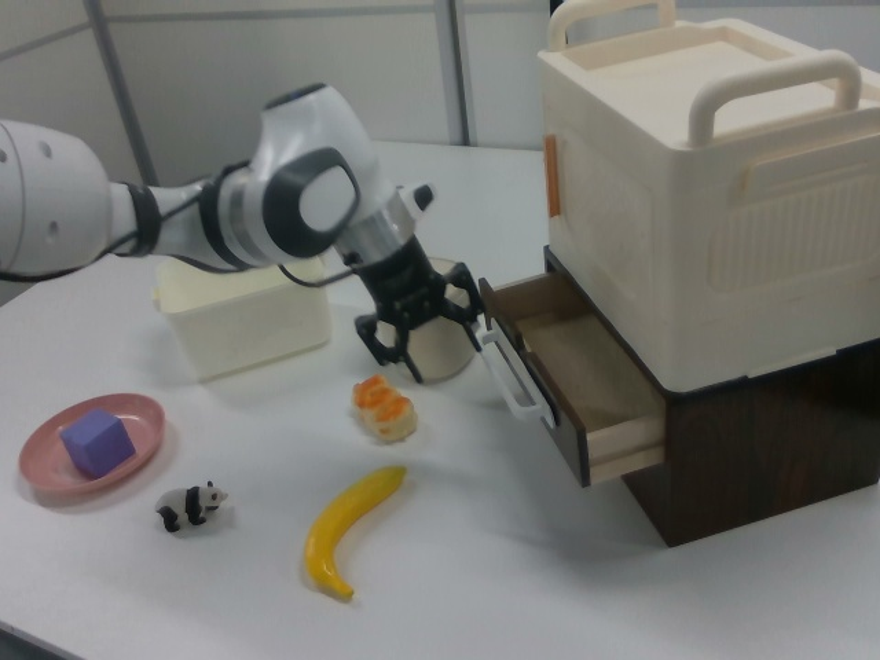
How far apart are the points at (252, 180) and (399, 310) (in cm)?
23.7
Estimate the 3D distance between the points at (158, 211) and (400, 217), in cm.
23.2
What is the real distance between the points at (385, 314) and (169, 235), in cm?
24.6
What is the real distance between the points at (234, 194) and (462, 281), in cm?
27.3
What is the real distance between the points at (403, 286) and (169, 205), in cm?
24.3
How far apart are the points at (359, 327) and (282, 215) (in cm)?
21.6
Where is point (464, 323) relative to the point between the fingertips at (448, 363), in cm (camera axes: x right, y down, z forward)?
1.7, -4.6, -3.5
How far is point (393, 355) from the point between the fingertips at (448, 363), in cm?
6.9
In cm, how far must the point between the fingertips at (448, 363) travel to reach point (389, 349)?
7.3
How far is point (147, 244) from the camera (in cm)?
74.8
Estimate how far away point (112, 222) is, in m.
0.606
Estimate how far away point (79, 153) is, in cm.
58.0
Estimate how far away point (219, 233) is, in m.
0.765
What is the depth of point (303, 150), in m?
0.754
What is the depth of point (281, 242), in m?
0.733
